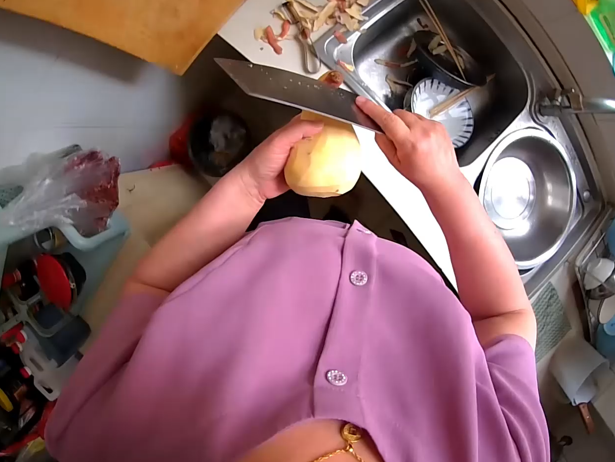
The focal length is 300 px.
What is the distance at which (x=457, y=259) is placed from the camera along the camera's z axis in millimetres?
345

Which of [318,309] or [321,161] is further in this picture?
[321,161]

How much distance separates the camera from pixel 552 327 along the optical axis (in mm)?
614

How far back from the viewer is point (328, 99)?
11.54 inches

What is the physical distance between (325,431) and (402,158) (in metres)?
0.279

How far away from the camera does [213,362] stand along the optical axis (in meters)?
0.182

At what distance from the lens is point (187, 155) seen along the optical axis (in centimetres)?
107.0

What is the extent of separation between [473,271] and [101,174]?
661 millimetres

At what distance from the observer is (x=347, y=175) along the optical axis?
32.8 centimetres

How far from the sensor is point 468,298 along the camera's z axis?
0.337m

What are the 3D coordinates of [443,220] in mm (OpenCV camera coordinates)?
(165, -14, 341)

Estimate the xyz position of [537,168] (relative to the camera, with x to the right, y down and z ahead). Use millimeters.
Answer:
(604, -167, 612)

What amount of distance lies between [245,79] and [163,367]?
0.243 metres

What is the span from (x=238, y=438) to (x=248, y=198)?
0.265 metres

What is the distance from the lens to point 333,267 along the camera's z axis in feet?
0.869

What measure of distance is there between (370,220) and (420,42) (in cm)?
77.8

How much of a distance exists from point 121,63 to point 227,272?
596mm

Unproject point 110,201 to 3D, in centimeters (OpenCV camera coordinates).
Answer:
(-41.5, -6.6, 54.3)

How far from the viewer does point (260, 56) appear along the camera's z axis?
1.630ft
